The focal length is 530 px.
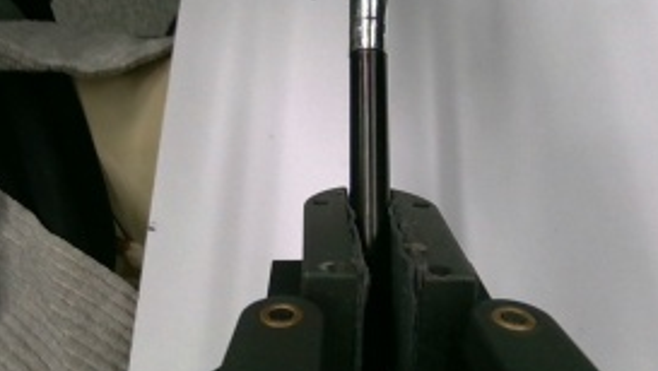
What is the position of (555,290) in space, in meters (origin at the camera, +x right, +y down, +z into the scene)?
(0.079, 0.037, 0.185)

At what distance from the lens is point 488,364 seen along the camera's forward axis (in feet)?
0.21

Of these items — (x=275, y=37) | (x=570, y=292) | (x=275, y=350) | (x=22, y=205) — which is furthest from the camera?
(x=22, y=205)

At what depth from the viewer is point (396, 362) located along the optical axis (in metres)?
0.09

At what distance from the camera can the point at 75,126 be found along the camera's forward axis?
0.31m

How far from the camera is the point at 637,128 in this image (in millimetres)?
211

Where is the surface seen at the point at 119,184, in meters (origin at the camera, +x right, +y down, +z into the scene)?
(-0.129, -0.001, 0.319)

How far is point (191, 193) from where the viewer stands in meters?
0.20

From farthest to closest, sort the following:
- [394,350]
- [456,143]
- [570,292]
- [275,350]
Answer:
[456,143] → [570,292] → [394,350] → [275,350]

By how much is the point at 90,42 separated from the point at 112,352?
7.45 inches

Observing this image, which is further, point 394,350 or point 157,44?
point 157,44

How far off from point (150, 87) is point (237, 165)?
0.15 metres

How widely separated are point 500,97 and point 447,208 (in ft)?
0.18

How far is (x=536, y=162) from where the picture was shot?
8.08 inches

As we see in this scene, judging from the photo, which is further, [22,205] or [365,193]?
[22,205]

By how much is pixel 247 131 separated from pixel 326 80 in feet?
0.13

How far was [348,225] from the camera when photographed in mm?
95

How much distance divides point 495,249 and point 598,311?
0.130 ft

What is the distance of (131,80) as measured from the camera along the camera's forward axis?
0.33 meters

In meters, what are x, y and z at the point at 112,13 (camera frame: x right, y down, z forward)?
(-0.439, -0.348, 1.046)

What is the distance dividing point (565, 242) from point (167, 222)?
14.6 cm

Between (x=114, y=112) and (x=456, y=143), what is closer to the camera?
(x=456, y=143)

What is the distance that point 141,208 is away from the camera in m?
0.32
